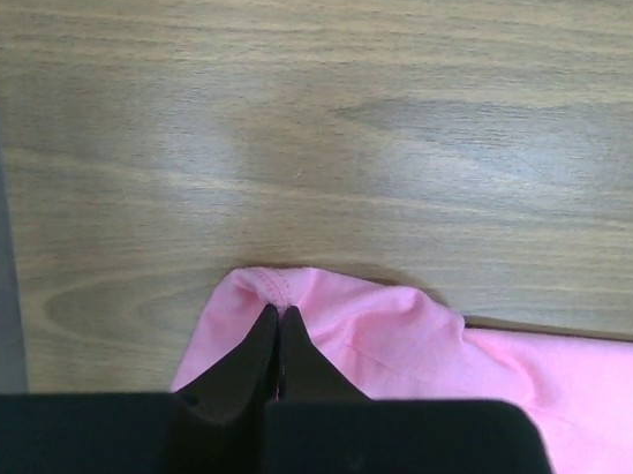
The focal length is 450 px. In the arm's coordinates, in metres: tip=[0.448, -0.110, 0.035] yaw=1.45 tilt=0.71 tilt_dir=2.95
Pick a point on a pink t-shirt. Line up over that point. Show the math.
Pink t-shirt: pixel (593, 393)
Going straight down, the gripper lands at: (282, 299)
Error right in the image ~ 0.122 m
Error up in the image ~ -0.043 m
Image right, in the arm's axes = (cos(yaw), sin(yaw)) = (cos(1.45), sin(1.45)) = (0.121, 0.993)
Image up, in the arm's axes = (-sin(yaw), cos(yaw)) = (-0.993, 0.121)
Move = error right * image right + error up * image up = 0.122 * (0.121, 0.993) + (-0.043) * (-0.993, 0.121) = (0.057, 0.116) m
Goal = tip + move = (0.448, -0.110) + (0.057, 0.116) = (0.505, 0.006) m
Distance to move = sqrt(0.057**2 + 0.116**2) = 0.129 m
Lined up before moving (within 0.02 m)? 0.129 >= 0.02, so no
